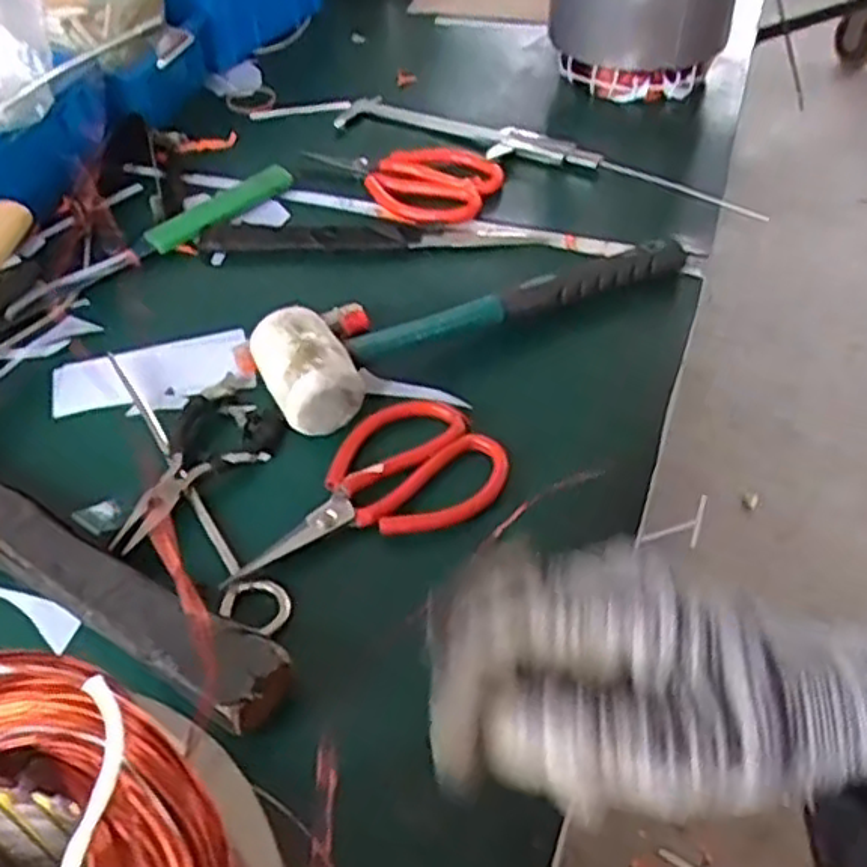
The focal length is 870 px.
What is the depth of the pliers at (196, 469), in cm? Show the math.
Edge pixels: (109, 545), (285, 427)
True size across the view ≈ 11.8 cm
Size in the image = √((285 − 109)² + (545 − 427)²) = 212 px
Distance = focal length × true size ÷ size in the image = 870 × 11.8 ÷ 212 = 48.4 cm
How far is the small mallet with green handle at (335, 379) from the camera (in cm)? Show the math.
Edge pixels: (249, 350), (682, 270)
True size across the view ≈ 27.8 cm
Size in the image = √((682 − 249)² + (350 − 270)²) = 440 px
Distance = focal length × true size ÷ size in the image = 870 × 27.8 ÷ 440 = 55.0 cm
